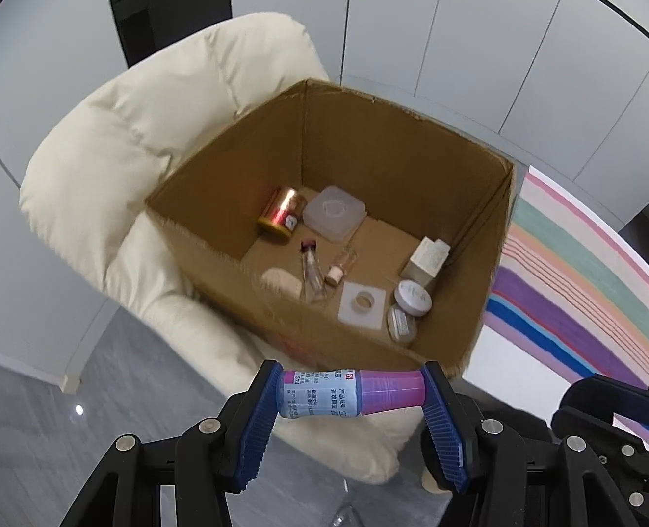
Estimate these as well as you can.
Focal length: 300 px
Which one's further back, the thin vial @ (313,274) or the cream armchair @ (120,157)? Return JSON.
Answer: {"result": "thin vial"}
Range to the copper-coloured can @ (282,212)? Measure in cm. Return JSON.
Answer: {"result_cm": 44.9}
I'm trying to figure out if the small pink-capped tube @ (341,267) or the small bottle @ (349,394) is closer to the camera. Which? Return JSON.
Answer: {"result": "small bottle"}
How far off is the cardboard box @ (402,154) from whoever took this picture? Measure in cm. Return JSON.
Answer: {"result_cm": 39.1}
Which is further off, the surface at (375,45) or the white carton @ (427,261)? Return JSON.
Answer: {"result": "surface at (375,45)"}
